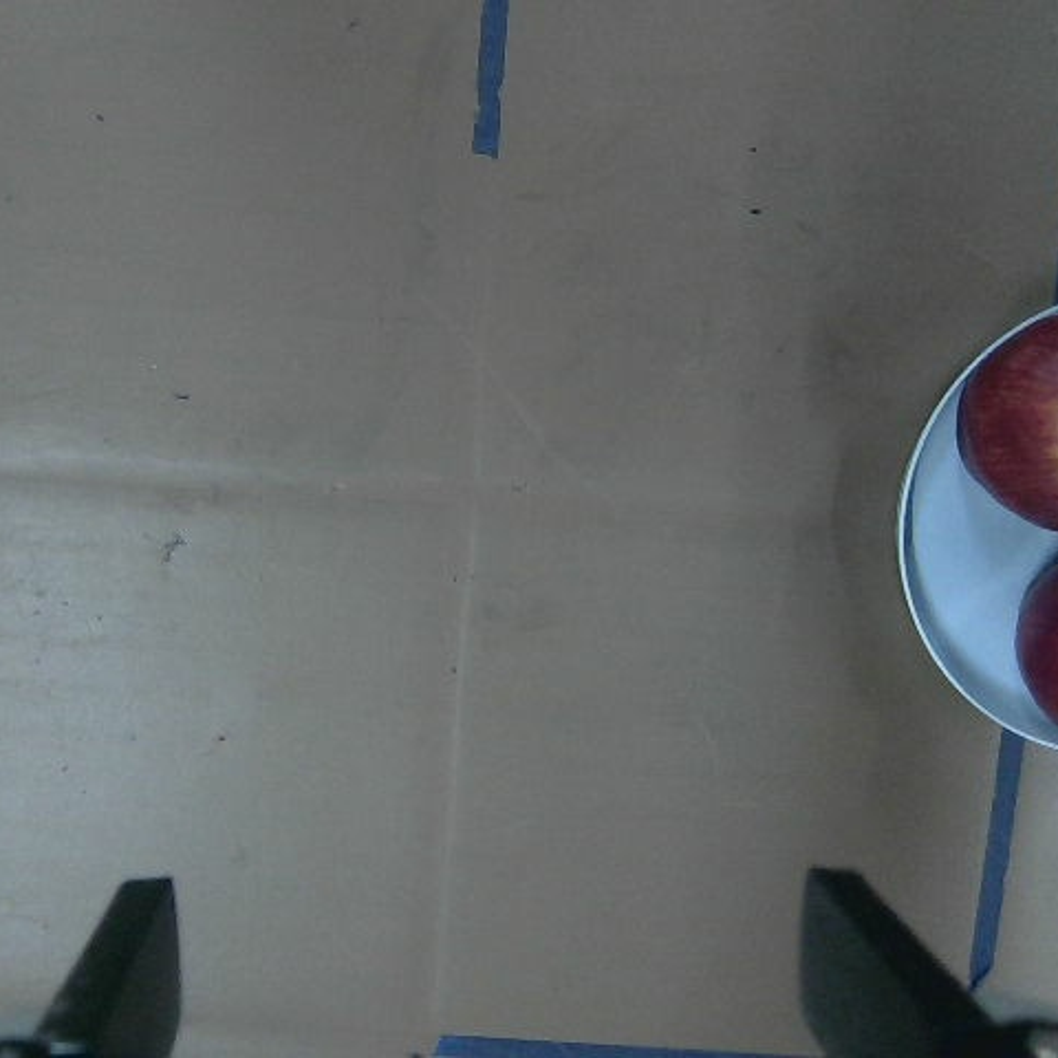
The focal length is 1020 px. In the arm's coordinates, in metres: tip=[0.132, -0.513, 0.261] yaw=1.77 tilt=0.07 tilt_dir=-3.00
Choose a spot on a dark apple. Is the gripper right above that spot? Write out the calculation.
Dark apple: at (1032, 413)
Where the gripper would land: (441, 654)
Offset right in the picture ~ 0.199 m
Offset up in the picture ~ 0.087 m
Picture right, in the arm's axes = (cos(yaw), sin(yaw)) = (cos(1.77), sin(1.77)) = (-0.198, 0.980)
Picture up, in the arm's axes = (-sin(yaw), cos(yaw)) = (-0.980, -0.198)
Move = offset right * picture right + offset up * picture up = 0.199 * (-0.198, 0.980) + 0.087 * (-0.980, -0.198) = (-0.125, 0.178) m
Target = tip + move = (0.132, -0.513) + (-0.125, 0.178) = (0.007, -0.335) m
Length of the move = sqrt((-0.125)**2 + 0.178**2) = 0.218 m
Lined up (within 0.02 m)? 0.218 >= 0.02, so no
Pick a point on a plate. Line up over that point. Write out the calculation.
Plate: at (968, 556)
Where the gripper would land: (441, 654)
Offset right in the picture ~ 0.208 m
Offset up in the picture ~ 0.036 m
Picture right, in the arm's axes = (cos(yaw), sin(yaw)) = (cos(1.77), sin(1.77)) = (-0.198, 0.980)
Picture up, in the arm's axes = (-sin(yaw), cos(yaw)) = (-0.980, -0.198)
Move = offset right * picture right + offset up * picture up = 0.208 * (-0.198, 0.980) + 0.036 * (-0.980, -0.198) = (-0.076, 0.197) m
Target = tip + move = (0.132, -0.513) + (-0.076, 0.197) = (0.056, -0.316) m
Length of the move = sqrt((-0.076)**2 + 0.197**2) = 0.211 m
Lined up already (within 0.02 m)? 0.211 >= 0.02, so no
